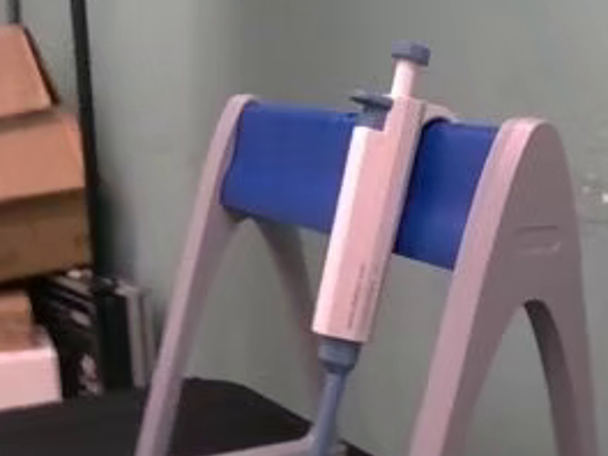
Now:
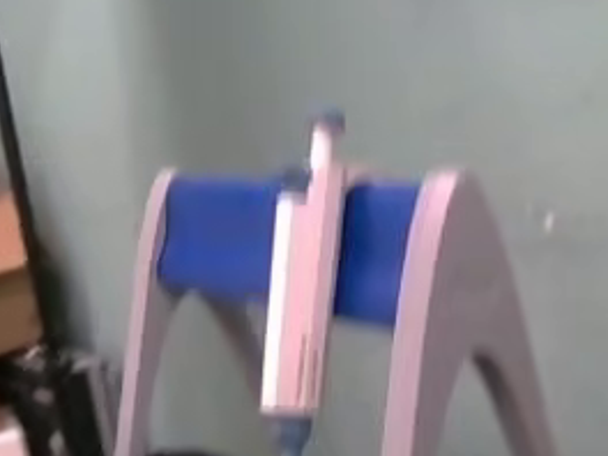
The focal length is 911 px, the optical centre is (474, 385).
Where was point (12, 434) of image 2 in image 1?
[45, 351]
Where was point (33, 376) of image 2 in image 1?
[73, 297]
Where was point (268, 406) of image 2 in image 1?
[319, 329]
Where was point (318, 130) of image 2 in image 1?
[402, 64]
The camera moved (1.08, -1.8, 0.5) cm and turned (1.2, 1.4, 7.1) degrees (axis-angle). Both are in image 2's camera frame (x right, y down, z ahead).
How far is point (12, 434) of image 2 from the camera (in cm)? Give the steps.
Match in image 1: (45, 351)
Lens distortion: small
With the camera's turn undone = (45, 351) rotated by (-1.2, -1.4, -7.1) degrees = (18, 425)
Shift in y = 425 - 434 = -9 px, too small to triangulate
Depth by eye ~ 167.3 cm
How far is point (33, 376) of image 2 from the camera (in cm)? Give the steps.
Match in image 1: (73, 297)
Lens distortion: small
With the camera's turn undone = (73, 297) rotated by (-1.2, -1.4, -7.1) degrees = (40, 367)
Shift in y = 367 - 376 = -9 px, too small to triangulate
Depth by eye ~ 169.4 cm
